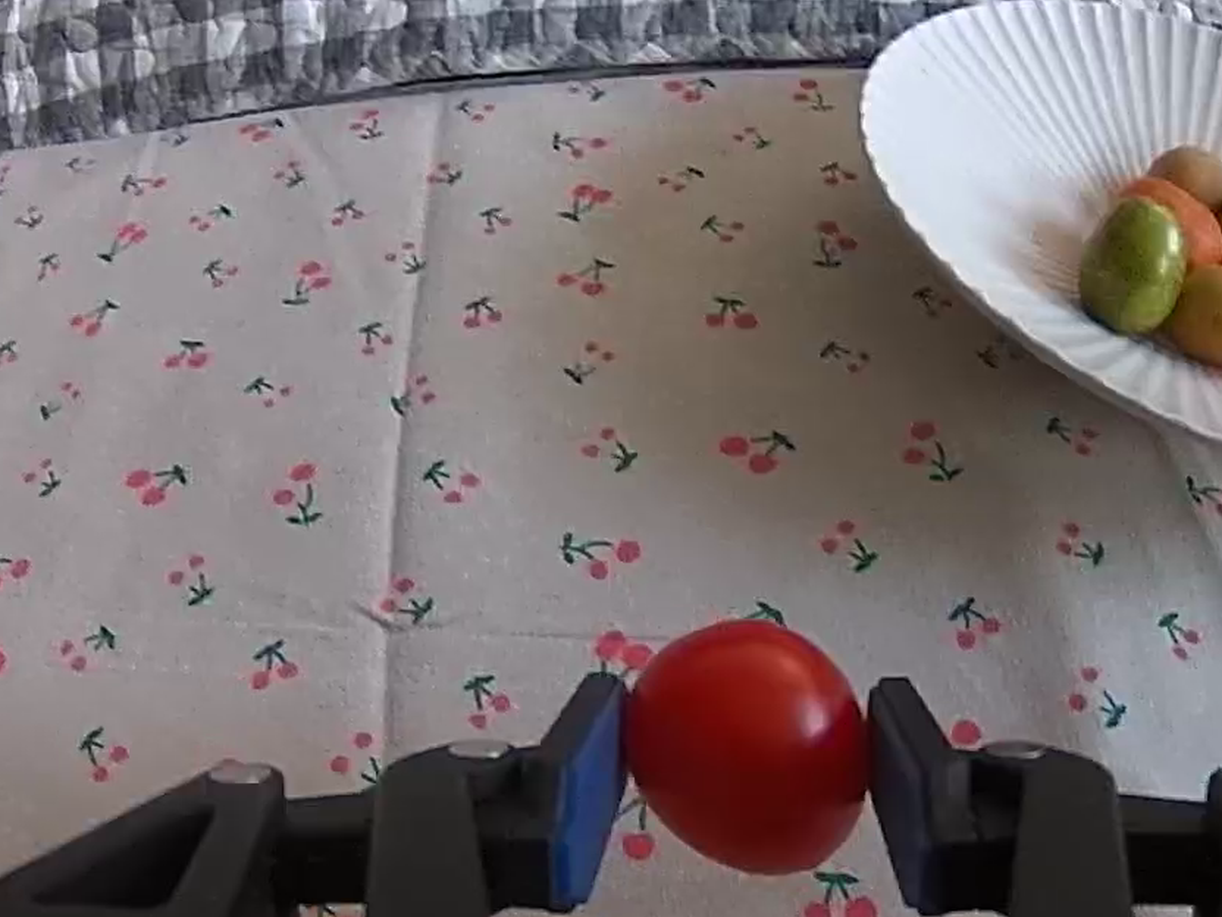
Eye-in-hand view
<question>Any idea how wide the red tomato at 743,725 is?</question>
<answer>37 mm</answer>
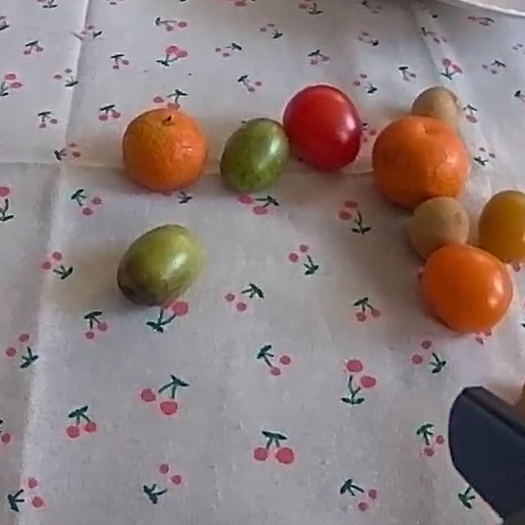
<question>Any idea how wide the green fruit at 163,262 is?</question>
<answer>36 mm</answer>
